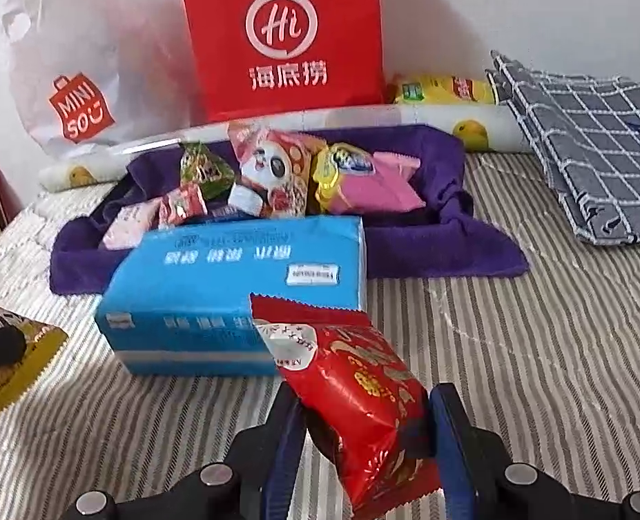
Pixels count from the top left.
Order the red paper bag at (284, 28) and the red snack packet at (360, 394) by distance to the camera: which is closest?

The red snack packet

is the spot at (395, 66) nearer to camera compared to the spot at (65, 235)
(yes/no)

No

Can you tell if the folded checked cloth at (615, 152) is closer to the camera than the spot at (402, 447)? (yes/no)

No

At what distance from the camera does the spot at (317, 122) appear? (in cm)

45 cm

